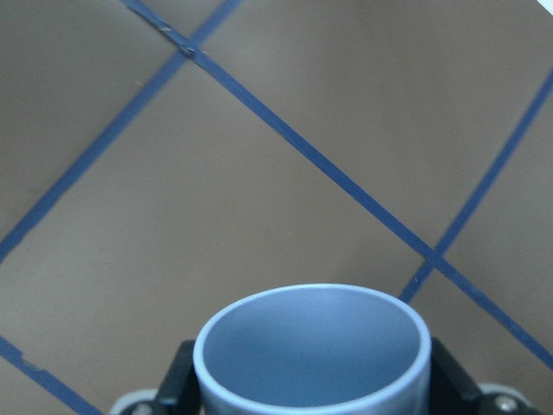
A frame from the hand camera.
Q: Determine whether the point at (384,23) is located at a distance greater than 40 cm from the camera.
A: no
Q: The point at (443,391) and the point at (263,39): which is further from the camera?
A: Of the two, the point at (443,391) and the point at (263,39), the farther is the point at (263,39).
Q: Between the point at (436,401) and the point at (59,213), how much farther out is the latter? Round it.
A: With the point at (436,401) set to zero depth, the point at (59,213) sits at 14 cm.
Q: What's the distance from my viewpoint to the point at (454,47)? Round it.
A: The point at (454,47) sits 33 cm from the camera.
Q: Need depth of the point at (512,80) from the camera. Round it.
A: Looking through the camera, the point at (512,80) is about 33 cm away.
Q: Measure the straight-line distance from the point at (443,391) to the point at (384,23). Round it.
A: The direct distance between the point at (443,391) and the point at (384,23) works out to 28 cm.
